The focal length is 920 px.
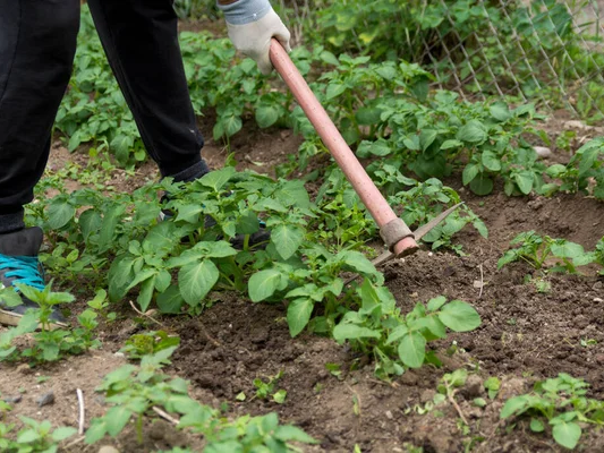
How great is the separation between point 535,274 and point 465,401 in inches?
34.2

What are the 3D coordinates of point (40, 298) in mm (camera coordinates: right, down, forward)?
(-725, 199, 2559)

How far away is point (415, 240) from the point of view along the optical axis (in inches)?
112

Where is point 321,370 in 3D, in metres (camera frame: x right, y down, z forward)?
(0.05, 0.40, 2.57)

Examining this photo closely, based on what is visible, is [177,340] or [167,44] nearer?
[177,340]

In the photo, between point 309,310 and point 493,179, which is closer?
point 309,310

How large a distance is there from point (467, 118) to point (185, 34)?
167cm

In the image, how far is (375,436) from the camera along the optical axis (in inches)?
92.1

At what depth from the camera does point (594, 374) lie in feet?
8.39

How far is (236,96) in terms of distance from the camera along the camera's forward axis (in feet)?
14.3

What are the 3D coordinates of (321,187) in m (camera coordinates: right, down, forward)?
(0.08, -0.15, 3.64)

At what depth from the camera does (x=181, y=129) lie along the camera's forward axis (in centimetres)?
317

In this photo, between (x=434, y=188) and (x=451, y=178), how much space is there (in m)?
0.52

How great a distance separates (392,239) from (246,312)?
0.53 meters

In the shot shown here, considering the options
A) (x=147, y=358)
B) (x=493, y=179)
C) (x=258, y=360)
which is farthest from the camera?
(x=493, y=179)

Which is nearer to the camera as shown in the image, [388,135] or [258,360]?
[258,360]

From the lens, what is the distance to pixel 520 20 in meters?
4.77

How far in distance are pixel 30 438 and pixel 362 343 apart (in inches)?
35.0

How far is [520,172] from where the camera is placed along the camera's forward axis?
3589 millimetres

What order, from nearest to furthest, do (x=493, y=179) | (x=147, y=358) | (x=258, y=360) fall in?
(x=147, y=358) < (x=258, y=360) < (x=493, y=179)

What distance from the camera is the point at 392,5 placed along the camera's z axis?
4.92 meters

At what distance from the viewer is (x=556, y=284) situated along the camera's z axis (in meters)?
3.05

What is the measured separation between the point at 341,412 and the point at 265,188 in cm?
86
